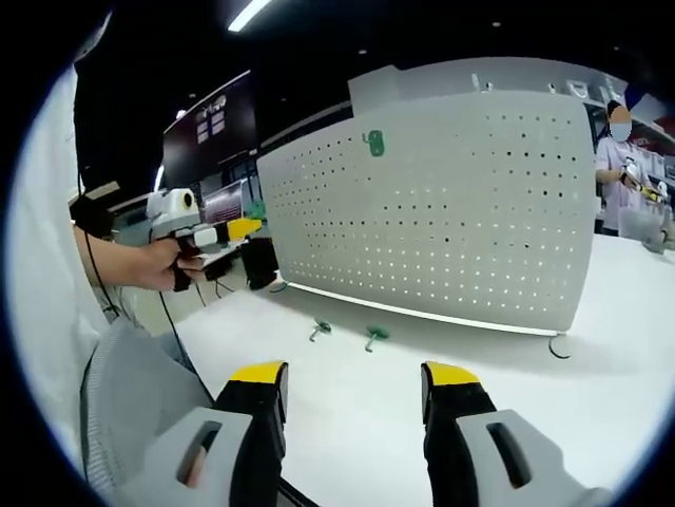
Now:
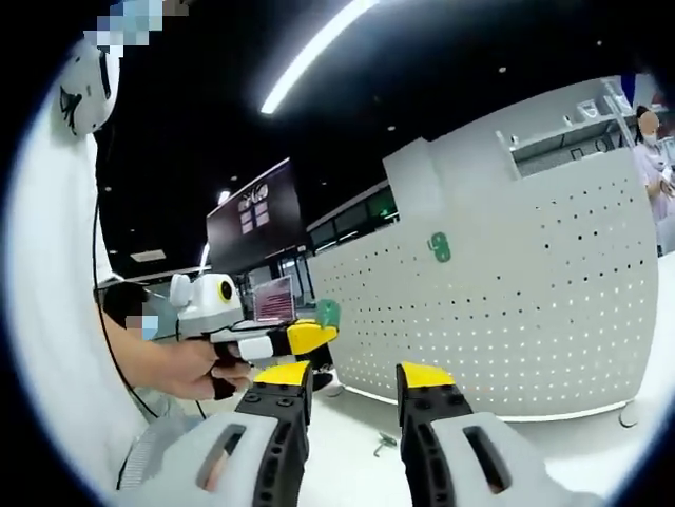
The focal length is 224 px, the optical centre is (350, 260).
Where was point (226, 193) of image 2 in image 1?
[185, 108]
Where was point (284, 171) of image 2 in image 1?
[243, 82]
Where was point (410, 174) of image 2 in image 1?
[375, 99]
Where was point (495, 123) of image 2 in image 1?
[474, 68]
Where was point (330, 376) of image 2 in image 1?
[275, 274]
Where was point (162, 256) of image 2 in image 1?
[117, 187]
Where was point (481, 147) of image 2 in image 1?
[454, 86]
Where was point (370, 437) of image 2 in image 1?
[307, 325]
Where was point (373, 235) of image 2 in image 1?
[318, 133]
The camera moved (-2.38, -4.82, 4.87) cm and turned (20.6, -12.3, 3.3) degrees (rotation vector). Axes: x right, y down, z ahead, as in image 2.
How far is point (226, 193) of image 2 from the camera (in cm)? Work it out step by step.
In image 1: (185, 108)
Lens distortion: too large to triangulate
Estimated depth ~ 295.9 cm
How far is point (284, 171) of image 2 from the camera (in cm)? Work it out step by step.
In image 1: (243, 82)
Lens distortion: too large to triangulate
Estimated depth ~ 74.6 cm
